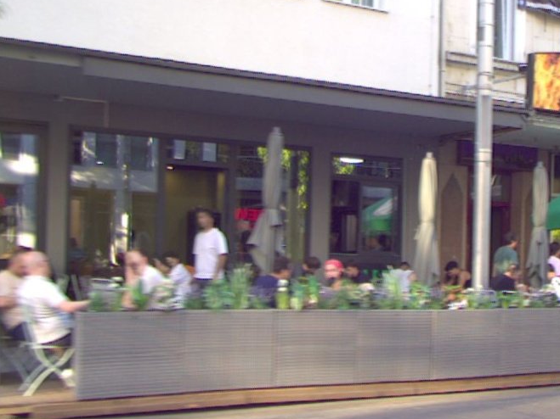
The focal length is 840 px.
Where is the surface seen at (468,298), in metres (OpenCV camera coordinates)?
(2.19, 1.00, 9.50)

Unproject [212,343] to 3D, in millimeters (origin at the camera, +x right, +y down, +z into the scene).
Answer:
(-645, 1247, 8099)

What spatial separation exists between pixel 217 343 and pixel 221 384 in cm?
41

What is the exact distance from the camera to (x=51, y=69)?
37.0ft

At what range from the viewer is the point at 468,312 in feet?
30.6

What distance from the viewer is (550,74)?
13.9m

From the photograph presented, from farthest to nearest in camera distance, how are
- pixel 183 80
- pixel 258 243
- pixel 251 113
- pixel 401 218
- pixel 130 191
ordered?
pixel 130 191
pixel 401 218
pixel 251 113
pixel 183 80
pixel 258 243

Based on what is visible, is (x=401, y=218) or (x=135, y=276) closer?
(x=135, y=276)

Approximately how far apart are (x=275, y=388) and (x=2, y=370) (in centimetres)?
285

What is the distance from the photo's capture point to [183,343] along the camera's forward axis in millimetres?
7959

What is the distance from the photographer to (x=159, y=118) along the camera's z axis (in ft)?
44.4

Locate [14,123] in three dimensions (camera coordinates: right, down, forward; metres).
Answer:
(-3.84, -1.19, 12.70)

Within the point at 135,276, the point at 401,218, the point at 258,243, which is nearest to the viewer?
the point at 135,276

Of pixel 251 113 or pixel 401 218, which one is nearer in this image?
pixel 251 113

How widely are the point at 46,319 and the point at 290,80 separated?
530 cm

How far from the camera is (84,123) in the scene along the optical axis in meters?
13.1

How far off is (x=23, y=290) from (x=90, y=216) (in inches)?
450

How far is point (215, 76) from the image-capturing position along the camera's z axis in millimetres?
11334

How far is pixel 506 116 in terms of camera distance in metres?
13.4

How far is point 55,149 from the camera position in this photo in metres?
12.9

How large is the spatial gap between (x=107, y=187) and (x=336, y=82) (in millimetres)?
8740

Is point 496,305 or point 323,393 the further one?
point 496,305

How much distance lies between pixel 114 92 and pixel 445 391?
685cm
